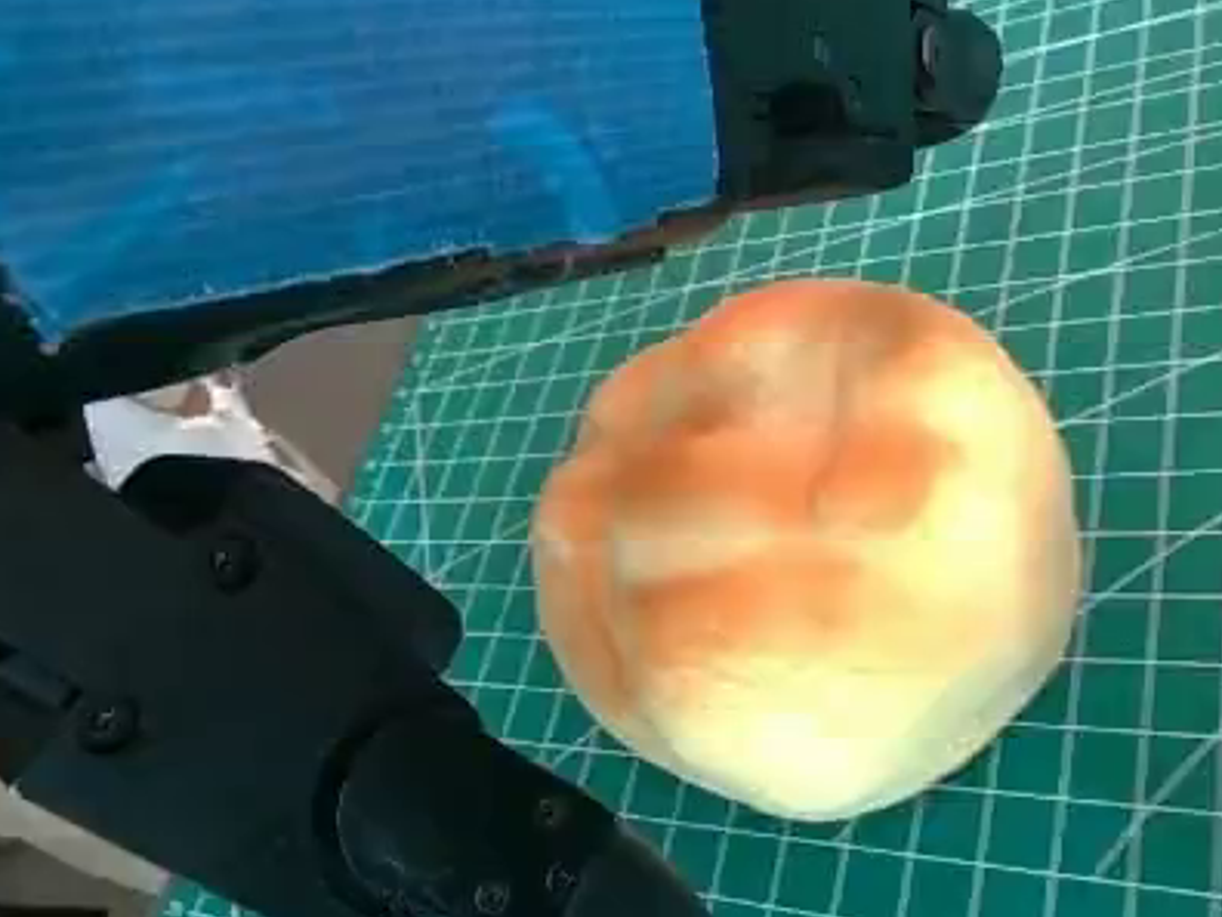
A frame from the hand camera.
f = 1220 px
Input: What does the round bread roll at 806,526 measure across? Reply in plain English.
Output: The breadth of the round bread roll at 806,526 is about 7.2 cm.
